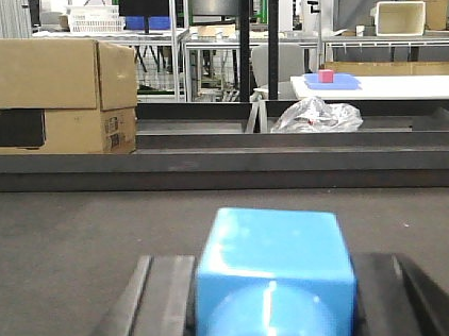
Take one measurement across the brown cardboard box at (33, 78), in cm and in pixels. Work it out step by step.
Actual size ~ 20.9 cm
Edge pixels: (33, 39), (33, 152)
Apparent size = 152 - 39 = 113 px
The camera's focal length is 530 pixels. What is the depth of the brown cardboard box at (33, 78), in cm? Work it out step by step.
Depth = focal length * actual size / apparent size = 530 * 20.9 / 113 = 98.0 cm
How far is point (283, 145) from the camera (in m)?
1.216
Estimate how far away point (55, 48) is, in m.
0.956
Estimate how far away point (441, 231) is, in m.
0.832
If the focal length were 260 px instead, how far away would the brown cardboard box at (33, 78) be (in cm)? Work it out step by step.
Depth = focal length * actual size / apparent size = 260 * 20.9 / 113 = 48.1 cm
